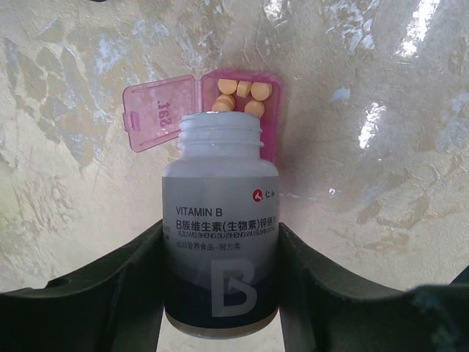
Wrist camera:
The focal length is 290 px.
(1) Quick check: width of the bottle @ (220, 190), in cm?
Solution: 4.6 centimetres, roughly.
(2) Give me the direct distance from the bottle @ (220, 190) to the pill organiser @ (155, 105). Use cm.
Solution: Around 4.9 centimetres.
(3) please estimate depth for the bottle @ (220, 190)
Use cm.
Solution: It's about 10.1 centimetres away.
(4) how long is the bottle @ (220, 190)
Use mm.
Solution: Looks like 84 millimetres.
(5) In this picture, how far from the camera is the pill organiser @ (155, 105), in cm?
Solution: The depth is 12.0 centimetres.
